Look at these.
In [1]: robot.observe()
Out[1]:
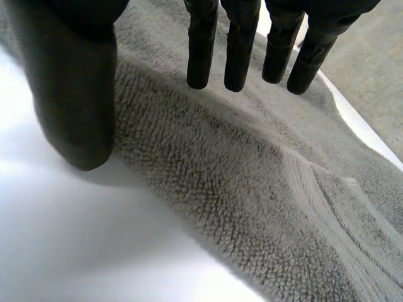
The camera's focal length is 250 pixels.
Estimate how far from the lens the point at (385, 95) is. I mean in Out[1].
It's roughly 583 mm from the lens.
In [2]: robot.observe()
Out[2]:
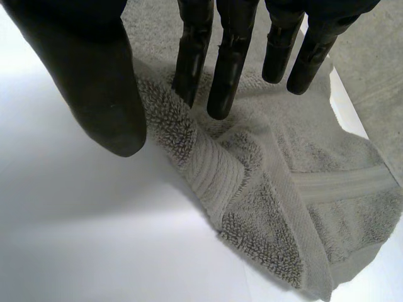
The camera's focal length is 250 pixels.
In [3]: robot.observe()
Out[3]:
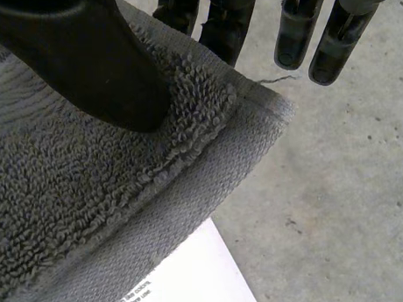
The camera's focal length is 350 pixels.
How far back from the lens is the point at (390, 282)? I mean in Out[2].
It's about 303 mm away.
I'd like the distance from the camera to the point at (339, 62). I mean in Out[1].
Looks like 697 mm.
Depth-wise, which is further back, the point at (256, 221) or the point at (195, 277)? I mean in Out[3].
The point at (256, 221) is deeper.
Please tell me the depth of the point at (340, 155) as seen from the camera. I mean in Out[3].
About 504 mm.
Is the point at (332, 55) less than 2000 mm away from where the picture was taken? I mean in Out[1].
yes
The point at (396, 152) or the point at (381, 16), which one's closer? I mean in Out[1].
The point at (396, 152) is closer to the camera.
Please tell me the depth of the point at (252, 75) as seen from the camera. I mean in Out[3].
Close to 545 mm.
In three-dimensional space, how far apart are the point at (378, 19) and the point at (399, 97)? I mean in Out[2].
I get 203 mm.
